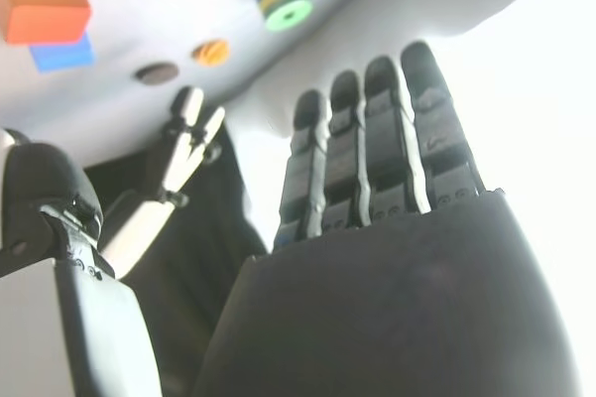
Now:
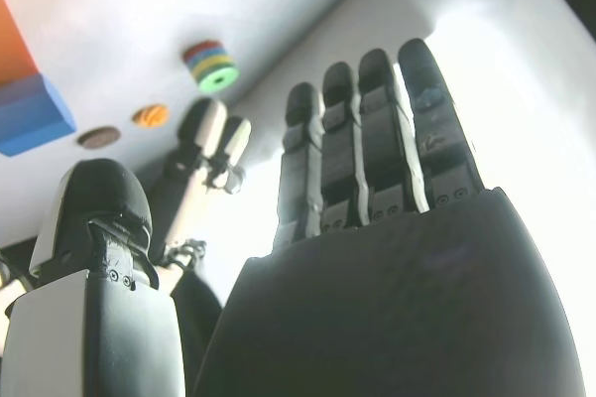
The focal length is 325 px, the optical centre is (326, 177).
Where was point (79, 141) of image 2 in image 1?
[138, 75]
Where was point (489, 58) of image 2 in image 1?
out of view
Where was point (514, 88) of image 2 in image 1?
out of view
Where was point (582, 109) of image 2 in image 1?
out of view
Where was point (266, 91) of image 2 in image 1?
[335, 31]
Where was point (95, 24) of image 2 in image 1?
out of view
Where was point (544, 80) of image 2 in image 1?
out of view
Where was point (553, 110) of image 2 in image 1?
out of view
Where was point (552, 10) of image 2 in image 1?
out of view
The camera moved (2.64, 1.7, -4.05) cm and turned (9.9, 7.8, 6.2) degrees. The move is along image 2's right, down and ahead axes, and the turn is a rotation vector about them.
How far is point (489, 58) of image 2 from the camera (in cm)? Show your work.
Same point in image 1: out of view, so can't triangulate
Estimated depth ≈ 32.8 cm
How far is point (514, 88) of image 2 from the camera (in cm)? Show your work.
Same point in image 1: out of view, so can't triangulate
Estimated depth ≈ 32.5 cm
